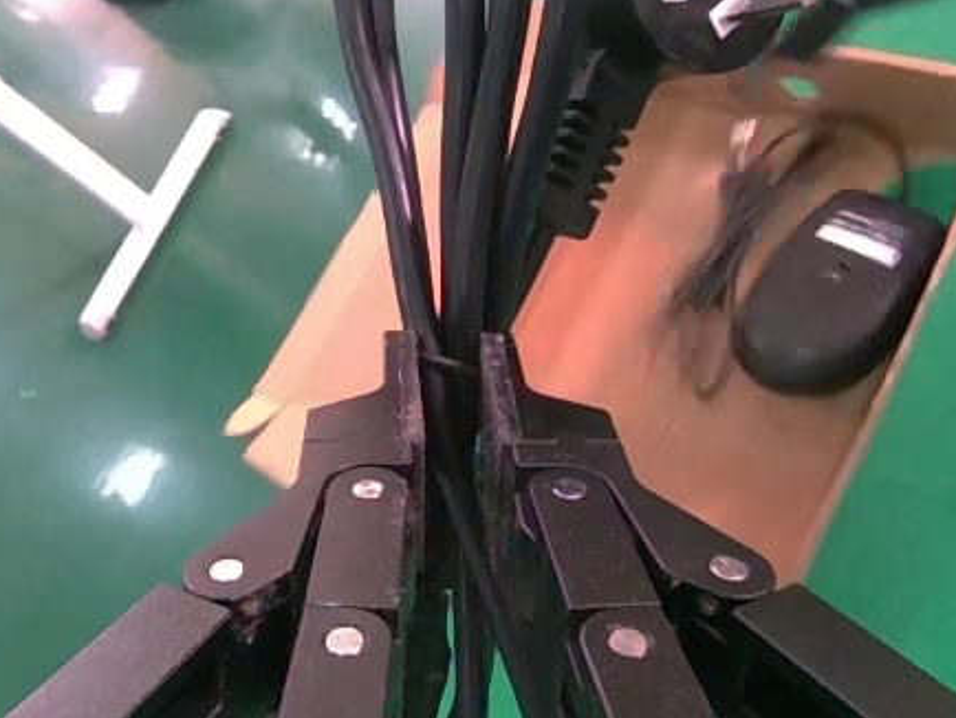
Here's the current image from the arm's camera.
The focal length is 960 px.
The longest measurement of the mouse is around nine centimetres.
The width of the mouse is six centimetres.
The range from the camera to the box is forty centimetres.
